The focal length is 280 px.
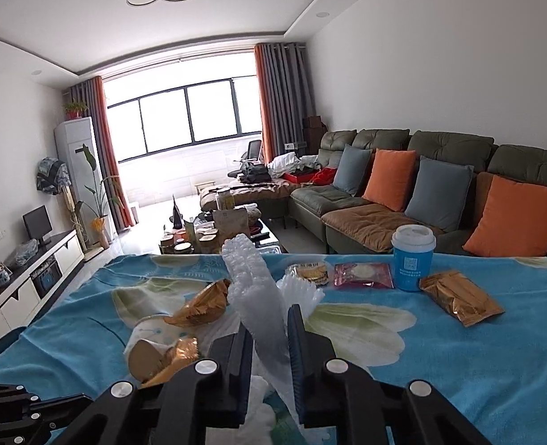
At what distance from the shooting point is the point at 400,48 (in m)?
1.619

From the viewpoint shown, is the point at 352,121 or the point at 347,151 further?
the point at 352,121

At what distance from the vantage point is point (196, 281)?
37.1cm

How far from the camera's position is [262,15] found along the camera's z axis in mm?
2280

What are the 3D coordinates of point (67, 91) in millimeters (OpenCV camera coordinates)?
(-2646, -1788, 2515)

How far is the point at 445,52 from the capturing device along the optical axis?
1.225m

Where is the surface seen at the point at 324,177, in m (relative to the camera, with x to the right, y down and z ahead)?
(0.427, -0.382, 2.279)

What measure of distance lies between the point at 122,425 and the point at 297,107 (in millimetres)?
3608

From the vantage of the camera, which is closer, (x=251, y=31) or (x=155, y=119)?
(x=251, y=31)

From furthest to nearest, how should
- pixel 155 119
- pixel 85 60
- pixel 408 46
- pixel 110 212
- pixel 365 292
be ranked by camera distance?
pixel 155 119, pixel 110 212, pixel 85 60, pixel 408 46, pixel 365 292

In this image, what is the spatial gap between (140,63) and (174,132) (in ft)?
5.099

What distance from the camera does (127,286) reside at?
1.230ft

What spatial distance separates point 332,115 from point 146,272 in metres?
3.000

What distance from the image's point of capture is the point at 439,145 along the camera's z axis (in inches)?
52.05

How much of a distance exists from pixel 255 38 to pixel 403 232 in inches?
132.99

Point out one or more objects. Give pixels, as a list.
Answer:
- white foam fruit net (262, 296)

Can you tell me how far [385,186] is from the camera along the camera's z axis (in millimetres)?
1565

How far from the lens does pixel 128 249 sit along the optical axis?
8.466 ft
